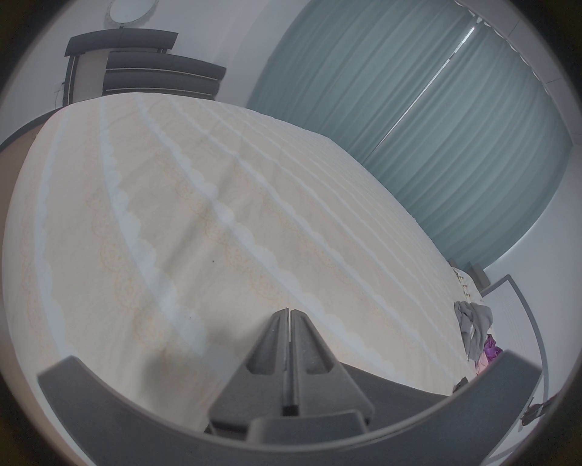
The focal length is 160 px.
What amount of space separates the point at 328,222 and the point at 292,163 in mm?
155

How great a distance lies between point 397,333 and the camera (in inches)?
6.09

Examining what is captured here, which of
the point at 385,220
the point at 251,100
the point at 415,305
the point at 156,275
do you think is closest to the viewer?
the point at 156,275

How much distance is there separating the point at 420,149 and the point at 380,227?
4.323 feet

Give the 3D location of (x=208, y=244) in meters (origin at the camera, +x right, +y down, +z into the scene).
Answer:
(-0.064, 0.009, 0.113)

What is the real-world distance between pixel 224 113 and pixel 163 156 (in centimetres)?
28.0

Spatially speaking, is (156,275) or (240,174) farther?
(240,174)

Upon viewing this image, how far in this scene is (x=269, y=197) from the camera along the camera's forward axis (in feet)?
0.622

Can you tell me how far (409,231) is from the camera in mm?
541

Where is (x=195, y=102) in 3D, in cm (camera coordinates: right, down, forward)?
(-23.8, -32.7, 28.5)

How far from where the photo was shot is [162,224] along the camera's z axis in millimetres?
99

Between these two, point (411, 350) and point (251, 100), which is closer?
point (411, 350)

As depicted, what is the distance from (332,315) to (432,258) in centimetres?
73.5

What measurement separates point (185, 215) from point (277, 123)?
569 millimetres

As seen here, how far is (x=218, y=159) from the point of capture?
0.608ft

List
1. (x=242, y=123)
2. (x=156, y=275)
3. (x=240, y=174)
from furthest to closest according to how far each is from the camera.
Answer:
(x=242, y=123) → (x=240, y=174) → (x=156, y=275)

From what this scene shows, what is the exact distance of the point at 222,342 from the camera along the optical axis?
7.8cm

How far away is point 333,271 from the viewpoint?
0.167m

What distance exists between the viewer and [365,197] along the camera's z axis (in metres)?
0.434

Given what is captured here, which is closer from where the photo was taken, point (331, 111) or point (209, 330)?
point (209, 330)

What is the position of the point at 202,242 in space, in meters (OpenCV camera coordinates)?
(-0.068, 0.007, 0.111)

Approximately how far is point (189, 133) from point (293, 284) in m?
0.258

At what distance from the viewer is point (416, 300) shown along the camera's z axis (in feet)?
0.759
